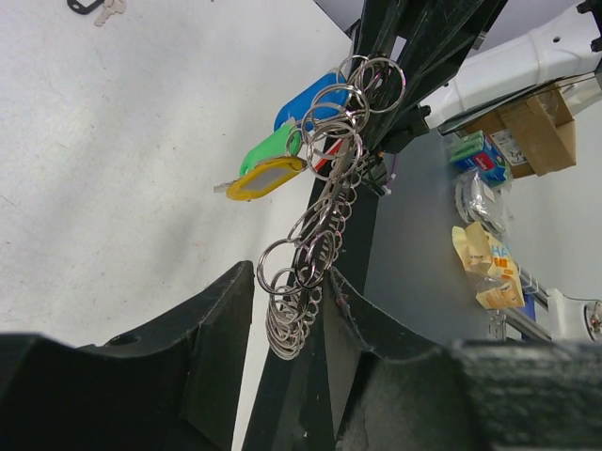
What's the length of the vector from point column 208, row 147 to point column 96, row 331? I need it in mm. A rough figure will do. Answer in JSON.
Answer:
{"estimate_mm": 233}
Find the depth of point column 446, row 303. I need it in mm. A rough figure will do. Answer in JSON.
Answer:
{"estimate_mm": 681}
Camera-to-point column 520, row 106 range? I need it in mm. A rough figure will do. Answer in JSON.
Answer:
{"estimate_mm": 869}
